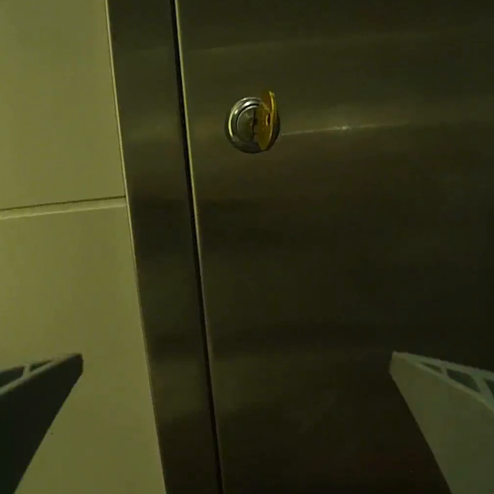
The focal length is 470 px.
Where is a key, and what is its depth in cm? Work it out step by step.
Pixel: (266, 122)
Endpoints: (266, 91), (266, 150)
Span in the image = 150 − 91 = 59 px
Real span ≈ 2.4 cm
Depth = focal length × real span ÷ span in the image = 470 × 2.4 ÷ 59 = 19.1 cm
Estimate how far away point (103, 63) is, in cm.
18.1
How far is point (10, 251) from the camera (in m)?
0.187
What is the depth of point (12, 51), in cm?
17.5
